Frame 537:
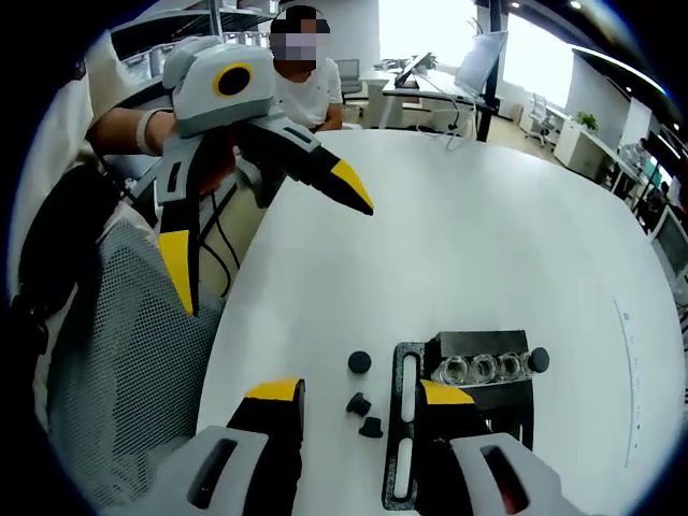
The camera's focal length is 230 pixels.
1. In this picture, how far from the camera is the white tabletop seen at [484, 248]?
approx. 9.3 inches
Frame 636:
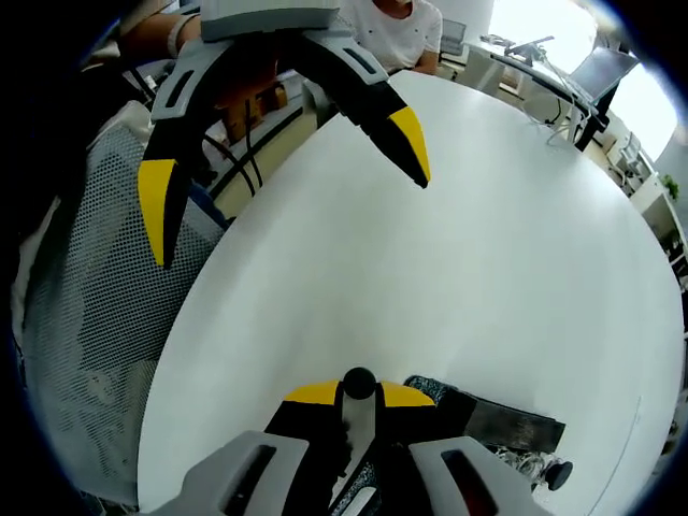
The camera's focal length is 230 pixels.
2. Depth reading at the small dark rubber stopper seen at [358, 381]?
approx. 4.3 inches
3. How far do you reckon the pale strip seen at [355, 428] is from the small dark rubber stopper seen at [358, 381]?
approx. 1.4 inches
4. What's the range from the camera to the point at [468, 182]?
approx. 7.3 inches
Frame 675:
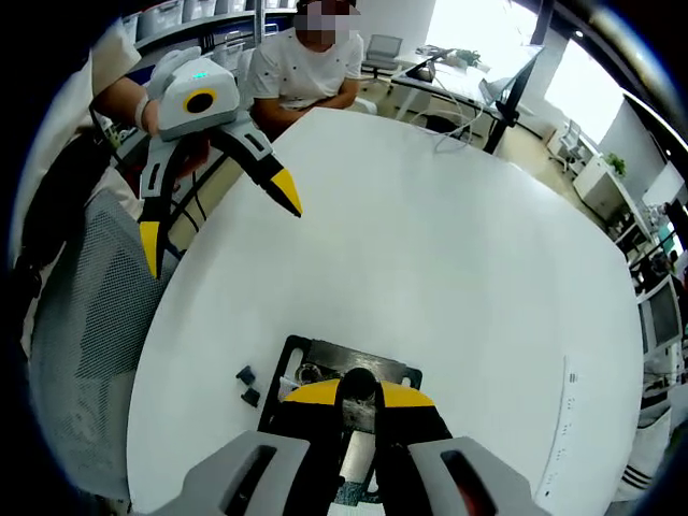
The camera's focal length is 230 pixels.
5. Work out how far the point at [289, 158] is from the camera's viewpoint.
approx. 13.3 inches
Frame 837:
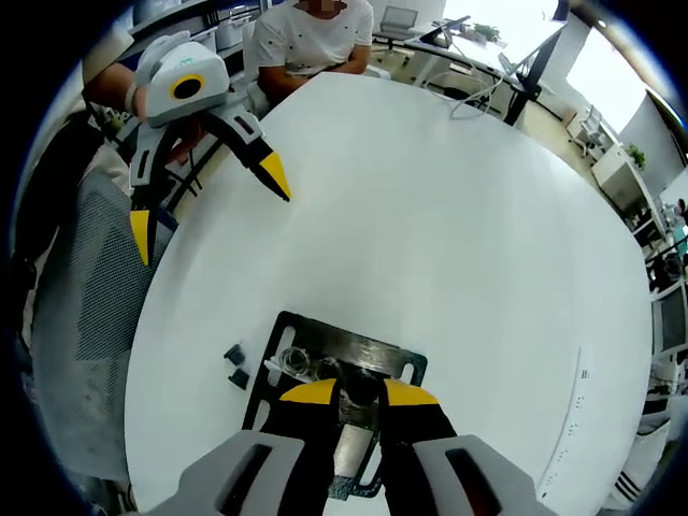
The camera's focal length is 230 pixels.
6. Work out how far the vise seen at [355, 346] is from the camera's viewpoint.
approx. 5.9 inches
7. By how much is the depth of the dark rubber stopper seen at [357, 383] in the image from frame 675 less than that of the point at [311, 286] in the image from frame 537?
4.6 inches
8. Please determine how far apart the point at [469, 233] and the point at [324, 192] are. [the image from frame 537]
approx. 7.2 inches
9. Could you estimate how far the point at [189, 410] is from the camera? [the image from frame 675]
approx. 6.2 inches
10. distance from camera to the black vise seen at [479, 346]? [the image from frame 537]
approx. 5.3 inches
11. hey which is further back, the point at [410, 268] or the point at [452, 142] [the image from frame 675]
the point at [452, 142]
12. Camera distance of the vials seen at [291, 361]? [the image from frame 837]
approx. 5.5 inches
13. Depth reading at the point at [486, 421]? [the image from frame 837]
approx. 6.3 inches
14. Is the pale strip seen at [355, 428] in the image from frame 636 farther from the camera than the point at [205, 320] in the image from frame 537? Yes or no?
no
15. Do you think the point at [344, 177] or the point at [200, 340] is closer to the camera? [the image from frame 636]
the point at [200, 340]
